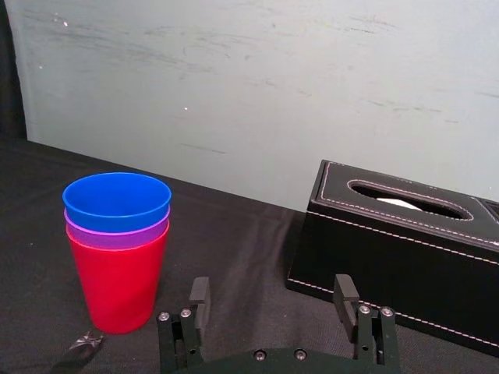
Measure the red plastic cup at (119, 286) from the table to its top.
~8.0 cm
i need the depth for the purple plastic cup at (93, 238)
~17.4 cm
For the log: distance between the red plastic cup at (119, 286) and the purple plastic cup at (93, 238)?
~3.9 cm
